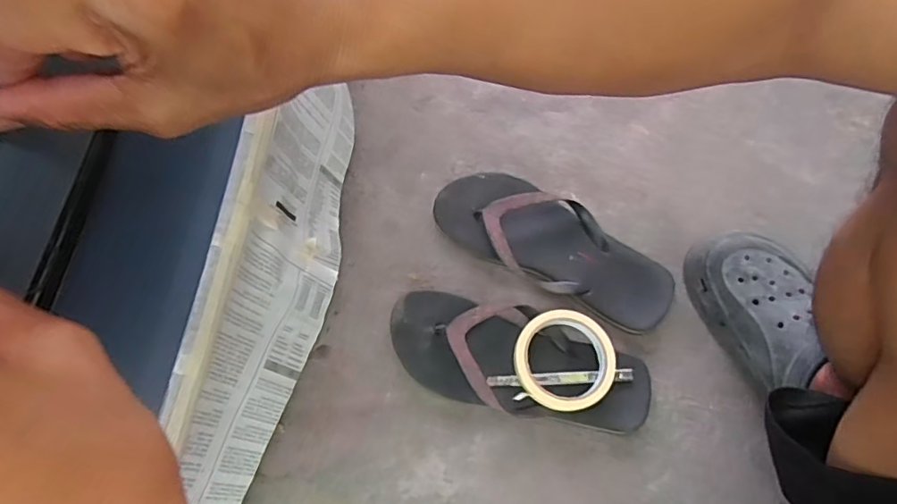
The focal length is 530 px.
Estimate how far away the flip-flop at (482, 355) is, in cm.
54.4
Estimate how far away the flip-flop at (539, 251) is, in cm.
58.4
